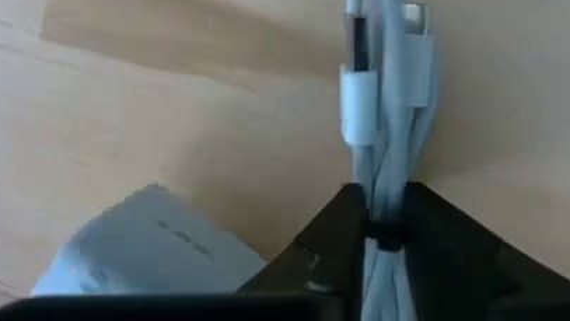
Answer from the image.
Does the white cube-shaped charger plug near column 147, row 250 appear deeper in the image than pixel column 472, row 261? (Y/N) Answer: Y
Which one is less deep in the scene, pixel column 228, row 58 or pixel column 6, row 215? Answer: pixel column 228, row 58
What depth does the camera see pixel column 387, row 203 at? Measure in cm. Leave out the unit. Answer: 9.9
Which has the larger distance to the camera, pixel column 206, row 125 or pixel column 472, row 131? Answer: pixel column 206, row 125
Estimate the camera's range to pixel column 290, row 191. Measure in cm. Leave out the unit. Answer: 12.9
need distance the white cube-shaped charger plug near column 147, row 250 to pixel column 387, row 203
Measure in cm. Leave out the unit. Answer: 5.3
